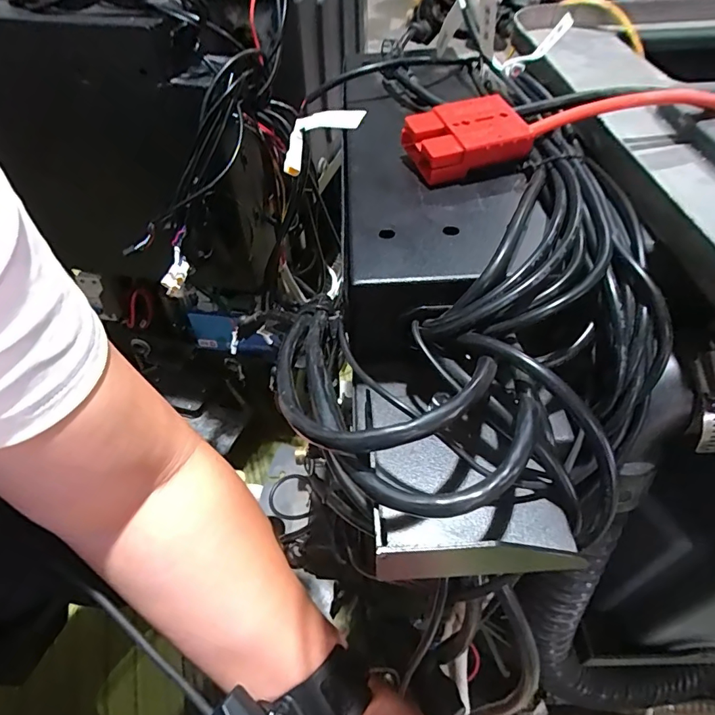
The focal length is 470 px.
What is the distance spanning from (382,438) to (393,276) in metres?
0.060

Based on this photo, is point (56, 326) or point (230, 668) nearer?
point (56, 326)

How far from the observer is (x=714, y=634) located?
24.4 centimetres

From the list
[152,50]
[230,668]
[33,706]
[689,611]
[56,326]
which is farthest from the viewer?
[33,706]

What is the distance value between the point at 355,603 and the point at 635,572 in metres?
0.168

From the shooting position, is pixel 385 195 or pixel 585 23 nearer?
pixel 385 195

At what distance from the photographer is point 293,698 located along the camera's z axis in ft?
0.864

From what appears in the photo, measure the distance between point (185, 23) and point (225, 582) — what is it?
473 millimetres

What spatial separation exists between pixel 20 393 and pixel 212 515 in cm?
11.7

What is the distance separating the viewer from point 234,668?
0.859ft

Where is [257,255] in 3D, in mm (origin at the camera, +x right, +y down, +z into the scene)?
(-127, -129, 593)

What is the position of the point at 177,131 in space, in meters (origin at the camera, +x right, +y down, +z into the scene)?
(-0.177, -0.221, 0.458)

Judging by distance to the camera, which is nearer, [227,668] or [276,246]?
[227,668]

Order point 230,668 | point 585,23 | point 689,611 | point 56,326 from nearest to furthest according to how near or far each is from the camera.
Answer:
point 56,326, point 689,611, point 230,668, point 585,23

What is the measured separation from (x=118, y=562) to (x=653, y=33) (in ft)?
1.674

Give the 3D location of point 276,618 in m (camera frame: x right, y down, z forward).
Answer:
(-0.045, 0.146, 0.262)

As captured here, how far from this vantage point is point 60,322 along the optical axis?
0.196 meters

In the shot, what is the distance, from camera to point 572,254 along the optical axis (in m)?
0.152

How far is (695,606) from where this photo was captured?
22.0cm

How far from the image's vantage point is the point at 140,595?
0.832 ft

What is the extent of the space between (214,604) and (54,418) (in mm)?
132

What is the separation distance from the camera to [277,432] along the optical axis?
2.596 ft

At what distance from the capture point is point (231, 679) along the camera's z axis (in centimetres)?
26.2
